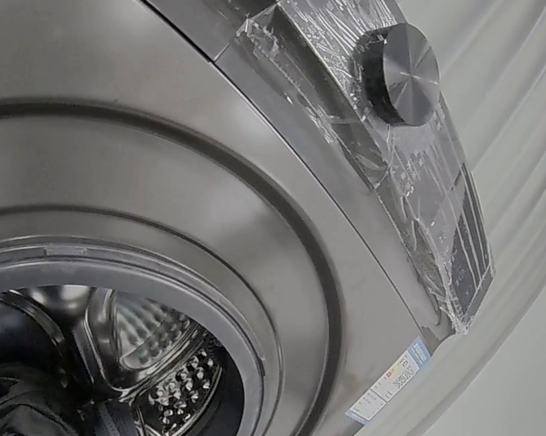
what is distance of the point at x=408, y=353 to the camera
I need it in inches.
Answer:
around 13.2 inches
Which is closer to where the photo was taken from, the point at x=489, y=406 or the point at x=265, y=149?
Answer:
the point at x=265, y=149
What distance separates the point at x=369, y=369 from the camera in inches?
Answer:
around 12.2 inches
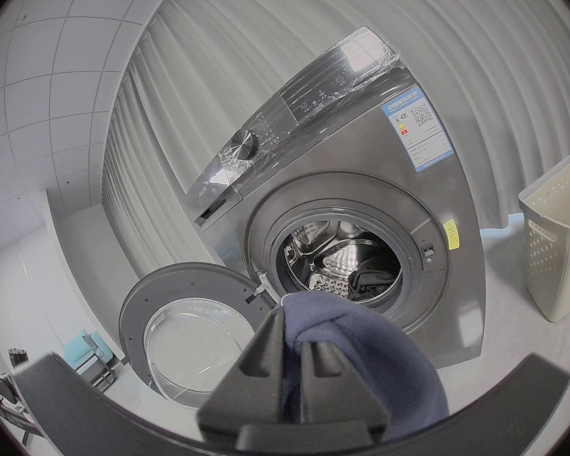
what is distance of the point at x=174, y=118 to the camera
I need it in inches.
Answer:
around 39.0 inches
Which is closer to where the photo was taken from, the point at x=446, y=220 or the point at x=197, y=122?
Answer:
the point at x=446, y=220
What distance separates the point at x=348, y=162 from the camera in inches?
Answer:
around 9.9 inches
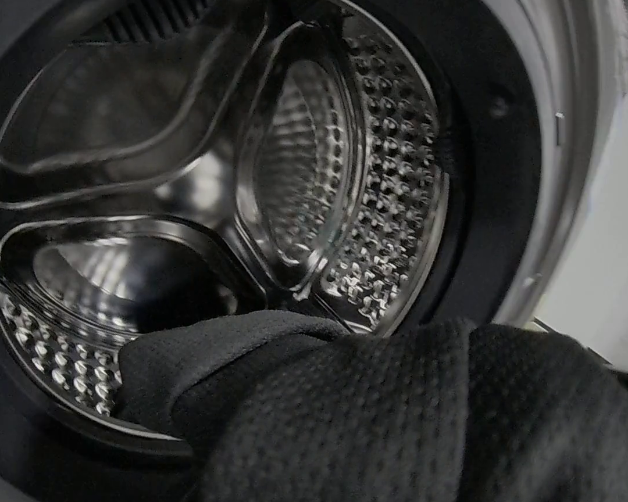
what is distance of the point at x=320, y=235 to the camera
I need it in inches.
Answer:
around 19.4 inches
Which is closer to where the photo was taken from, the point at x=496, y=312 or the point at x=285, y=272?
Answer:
the point at x=496, y=312
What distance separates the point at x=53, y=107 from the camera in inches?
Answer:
around 8.8 inches
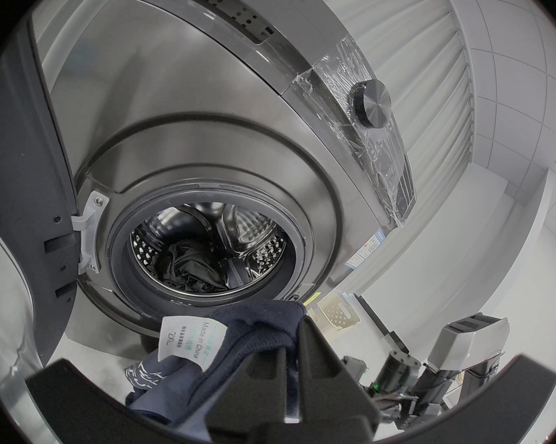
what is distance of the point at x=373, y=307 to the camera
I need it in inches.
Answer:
around 79.4 inches
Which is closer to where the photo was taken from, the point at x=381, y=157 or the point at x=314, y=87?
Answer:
the point at x=314, y=87
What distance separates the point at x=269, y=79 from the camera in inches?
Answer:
around 4.8 inches
